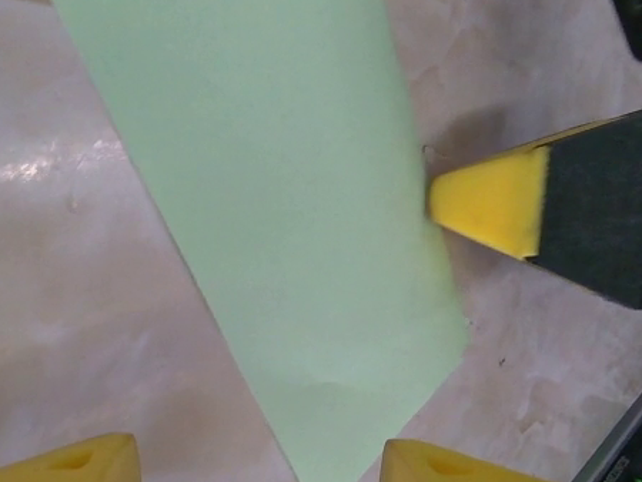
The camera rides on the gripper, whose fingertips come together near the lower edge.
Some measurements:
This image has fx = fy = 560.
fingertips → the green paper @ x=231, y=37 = 10.1 centimeters
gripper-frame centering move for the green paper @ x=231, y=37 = left by 0.7 centimeters, up by 6.1 centimeters
